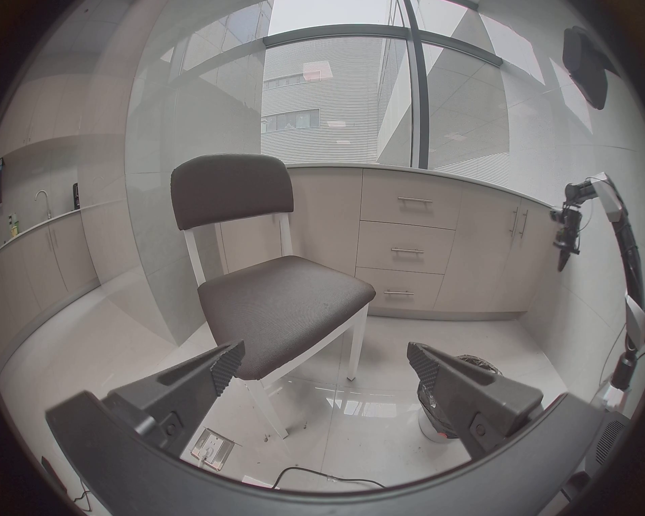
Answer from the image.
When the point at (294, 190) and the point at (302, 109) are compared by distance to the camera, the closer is the point at (294, 190).
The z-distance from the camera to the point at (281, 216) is 64.6 cm.
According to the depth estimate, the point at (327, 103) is 100.3 cm from the camera.
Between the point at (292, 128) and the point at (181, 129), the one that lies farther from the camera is the point at (292, 128).
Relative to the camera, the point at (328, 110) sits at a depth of 102.3 cm.
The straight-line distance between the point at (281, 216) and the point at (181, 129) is 66.0 cm.
